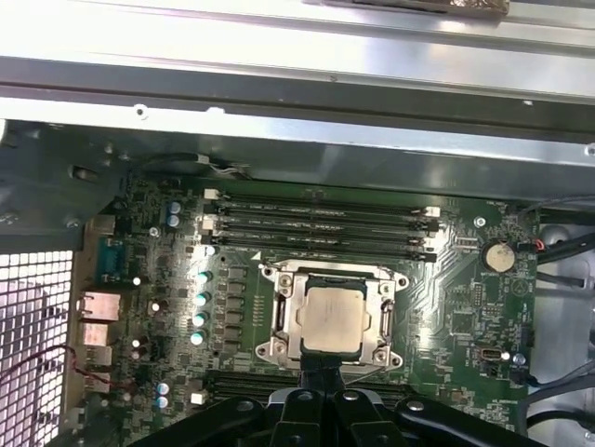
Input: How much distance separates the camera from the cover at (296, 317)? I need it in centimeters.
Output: 25.1 centimeters.
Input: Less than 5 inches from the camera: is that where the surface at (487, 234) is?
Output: No.
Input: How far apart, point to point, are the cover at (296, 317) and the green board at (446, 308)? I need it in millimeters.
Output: 106 millimeters.
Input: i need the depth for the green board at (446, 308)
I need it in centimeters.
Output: 25.9 centimeters.
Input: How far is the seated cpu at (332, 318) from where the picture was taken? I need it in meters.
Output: 0.250 meters.
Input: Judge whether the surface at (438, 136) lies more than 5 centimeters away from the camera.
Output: Yes.
